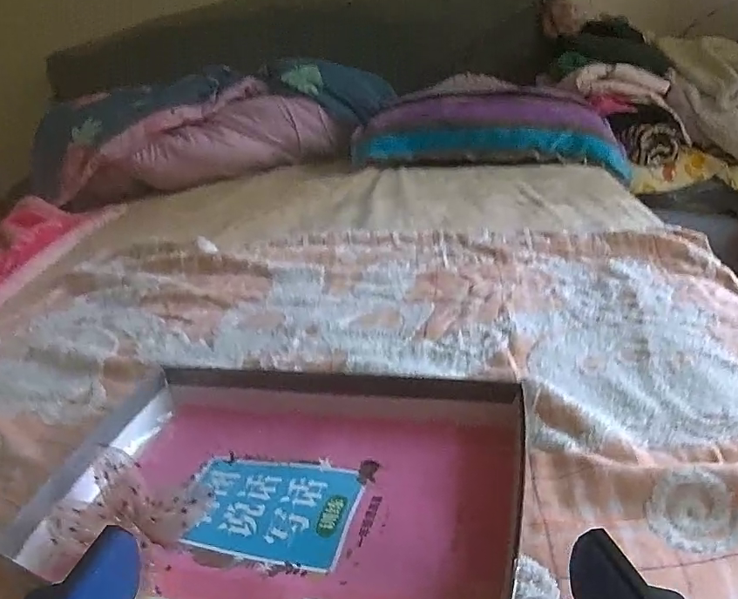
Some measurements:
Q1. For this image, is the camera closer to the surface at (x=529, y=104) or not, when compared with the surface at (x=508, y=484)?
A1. no

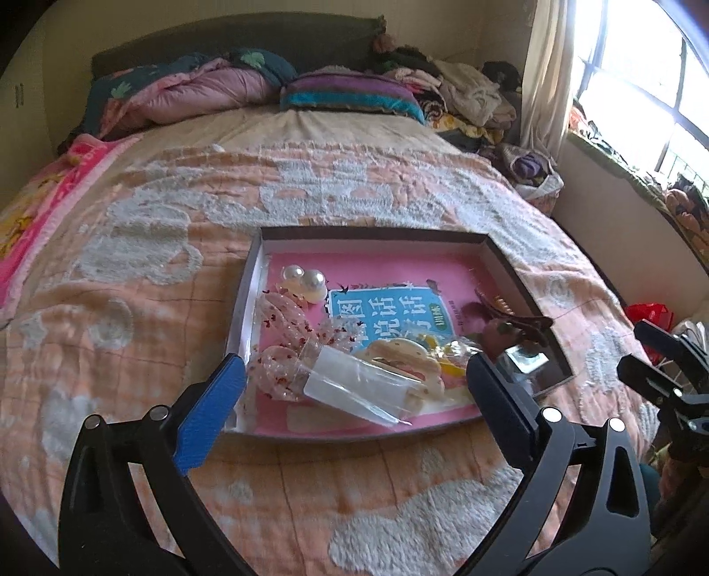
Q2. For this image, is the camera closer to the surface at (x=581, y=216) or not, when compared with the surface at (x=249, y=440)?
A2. no

